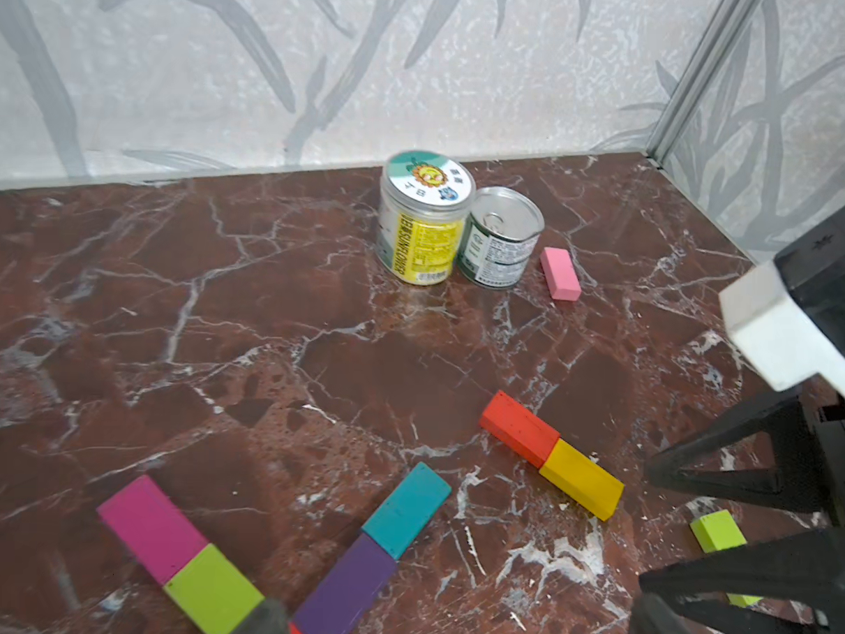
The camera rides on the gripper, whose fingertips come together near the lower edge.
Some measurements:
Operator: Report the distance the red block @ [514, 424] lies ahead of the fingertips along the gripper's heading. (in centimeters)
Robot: 24.6 cm
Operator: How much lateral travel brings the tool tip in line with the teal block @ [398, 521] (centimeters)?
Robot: 3.8 cm to the left
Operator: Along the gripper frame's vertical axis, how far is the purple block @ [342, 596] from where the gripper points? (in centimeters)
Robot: 15.1 cm down
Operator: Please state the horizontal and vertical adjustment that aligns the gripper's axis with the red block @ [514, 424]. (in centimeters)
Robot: 4.6 cm to the right, 12.5 cm down
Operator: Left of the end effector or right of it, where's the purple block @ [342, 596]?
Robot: Left
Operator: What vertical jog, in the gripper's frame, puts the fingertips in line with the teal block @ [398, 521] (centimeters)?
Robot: 13.9 cm down
